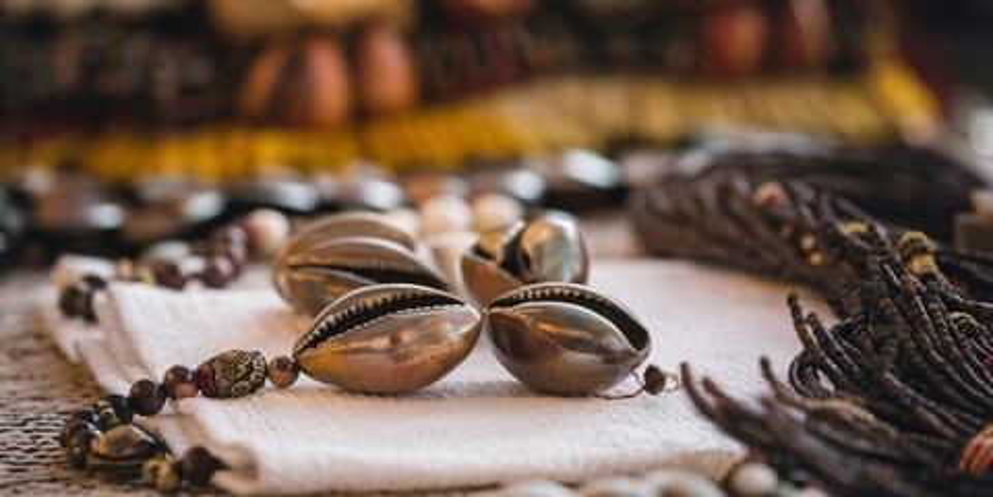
Prompt: Please tell me how long the polished metal shell near (x=387, y=338) is. [cm]
Response: about 2.4 centimeters

Prompt: Quick one: depth of the polished metal shell near (x=387, y=338)? [cm]
Response: about 27.4 centimeters

Prompt: Estimate how far the round wooden bead near (x=232, y=373) lies from the polished metal shell near (x=387, y=338) in the physical scene. [cm]
Response: about 2.2 centimeters

